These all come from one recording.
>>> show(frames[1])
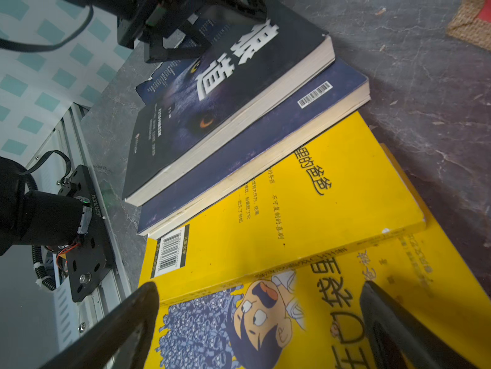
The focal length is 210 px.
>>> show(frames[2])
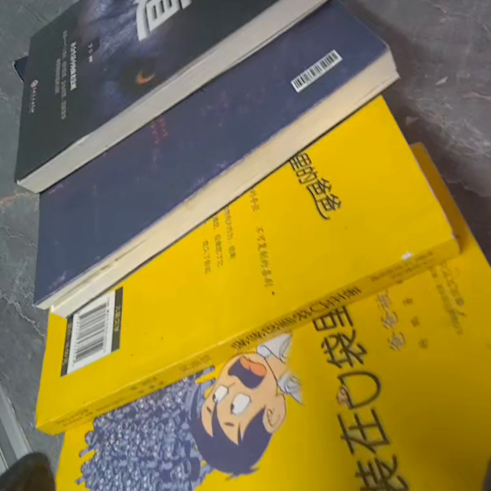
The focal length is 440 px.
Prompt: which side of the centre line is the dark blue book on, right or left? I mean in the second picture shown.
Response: left

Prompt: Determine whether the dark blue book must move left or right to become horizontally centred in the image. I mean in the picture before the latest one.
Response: left

